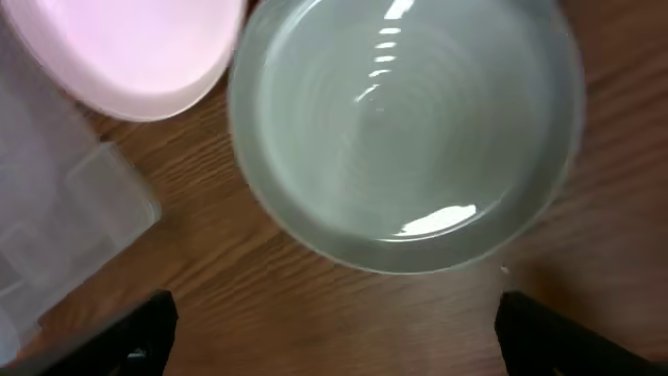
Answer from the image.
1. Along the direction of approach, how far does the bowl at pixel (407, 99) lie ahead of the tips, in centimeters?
around 12.5 cm
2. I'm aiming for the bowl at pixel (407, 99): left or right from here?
right
